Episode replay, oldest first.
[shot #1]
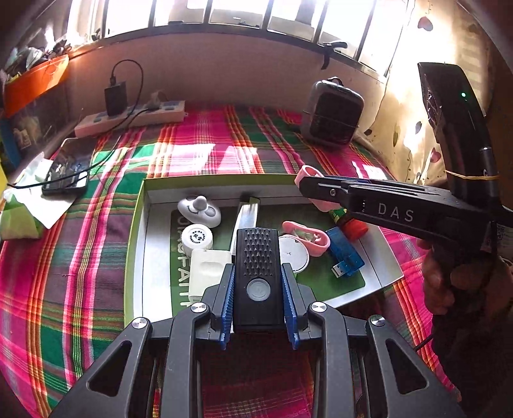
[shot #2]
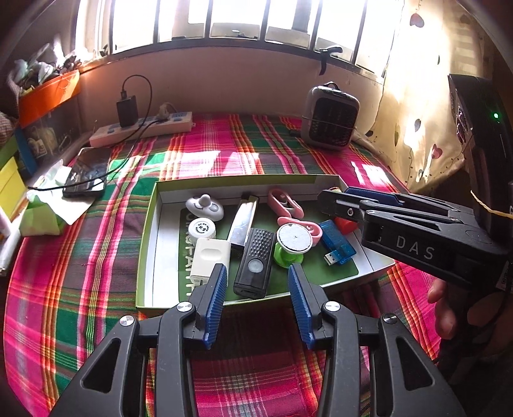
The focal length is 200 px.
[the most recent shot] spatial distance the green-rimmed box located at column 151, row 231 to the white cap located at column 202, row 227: 0.054 m
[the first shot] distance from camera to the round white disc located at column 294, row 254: 0.152 m
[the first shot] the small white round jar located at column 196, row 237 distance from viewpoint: 0.161 m
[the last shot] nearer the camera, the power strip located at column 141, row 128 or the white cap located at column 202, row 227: the white cap
